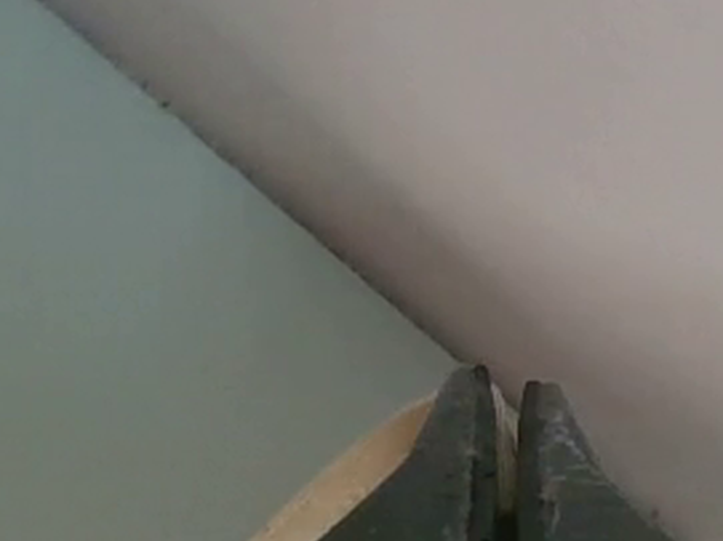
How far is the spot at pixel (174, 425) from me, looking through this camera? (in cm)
45.8 centimeters
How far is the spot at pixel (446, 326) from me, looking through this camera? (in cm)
55.2 centimeters
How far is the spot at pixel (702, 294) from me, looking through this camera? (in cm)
46.1 centimeters
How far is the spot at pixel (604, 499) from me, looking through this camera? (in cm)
9.9 centimeters
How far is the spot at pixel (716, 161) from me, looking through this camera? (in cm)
39.9 centimeters
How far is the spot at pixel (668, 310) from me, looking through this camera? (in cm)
47.8 centimeters
